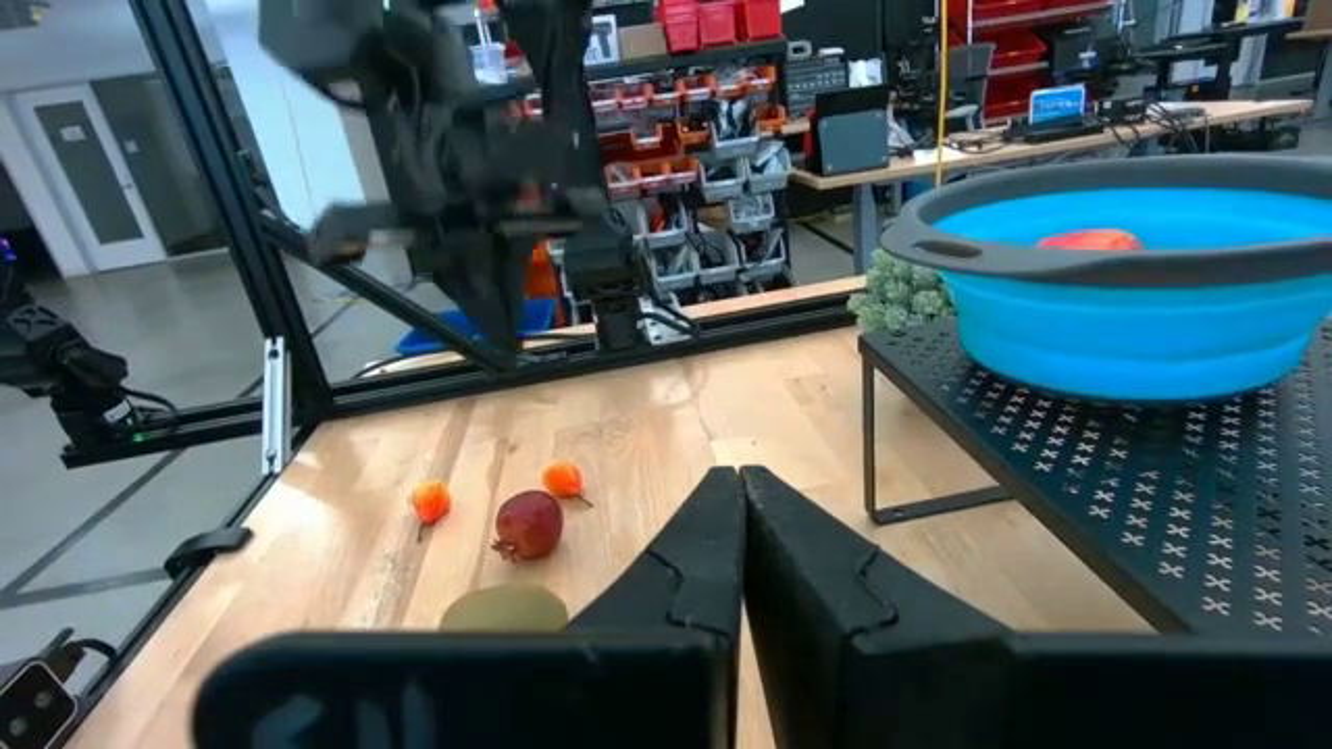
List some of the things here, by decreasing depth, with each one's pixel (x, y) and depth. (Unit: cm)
- red storage bin: [1012, 48]; 442.4 cm
- red storage bin: [1008, 96]; 441.4 cm
- gray storage bin: [746, 213]; 235.4 cm
- gray storage bin: [725, 190]; 230.1 cm
- gray storage bin: [773, 179]; 228.8 cm
- gray storage bin: [731, 148]; 225.1 cm
- green succulent plant: [898, 296]; 54.8 cm
- small orange pepper: [562, 479]; 54.2 cm
- small orange pepper: [431, 500]; 54.1 cm
- red fruit: [529, 525]; 46.6 cm
- blue collapsible basin: [1231, 286]; 23.4 cm
- black perforated metal rack: [1214, 517]; 22.4 cm

